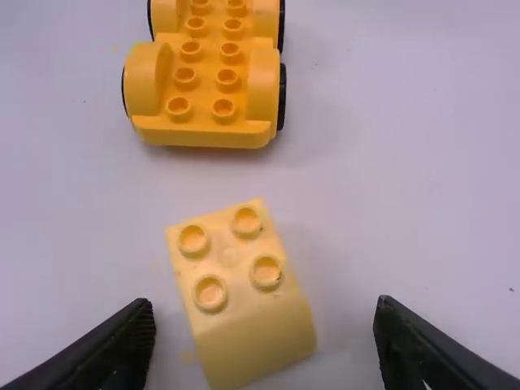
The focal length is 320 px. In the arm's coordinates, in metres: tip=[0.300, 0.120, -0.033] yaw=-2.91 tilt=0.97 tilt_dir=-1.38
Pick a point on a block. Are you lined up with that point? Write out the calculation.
Block: at (229, 258)
Going straight down, the gripper lands at: (263, 315)
Error right in the picture ~ -0.010 m
Error up in the picture ~ 0.014 m
Picture right, in the arm's axes = (cos(yaw), sin(yaw)) = (cos(-2.91), sin(-2.91)) = (-0.973, -0.230)
Picture up, in the arm's axes = (-sin(yaw), cos(yaw)) = (0.230, -0.973)
Move = error right * picture right + error up * picture up = -0.010 * (-0.973, -0.230) + 0.014 * (0.230, -0.973) = (0.013, -0.011) m
Goal = tip + move = (0.300, 0.120) + (0.013, -0.011) = (0.313, 0.109) m
Distance to move = sqrt(0.013**2 + (-0.011)**2) = 0.017 m
Lined up (within 0.02 m)? 0.017 < 0.02, so yes
